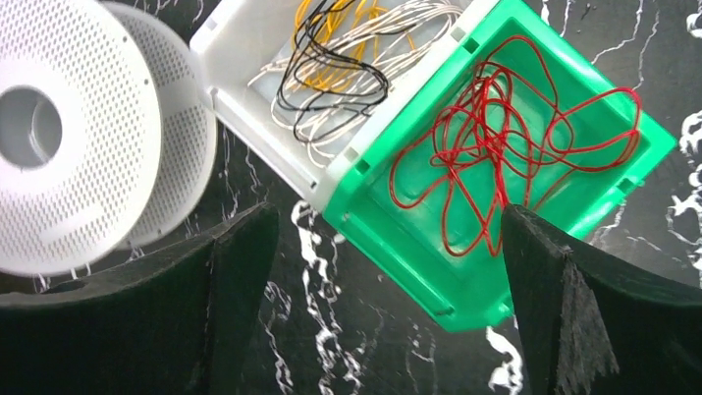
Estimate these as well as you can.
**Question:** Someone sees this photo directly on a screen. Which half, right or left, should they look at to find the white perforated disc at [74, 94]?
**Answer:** left

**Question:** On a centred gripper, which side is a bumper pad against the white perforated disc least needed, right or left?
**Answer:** right

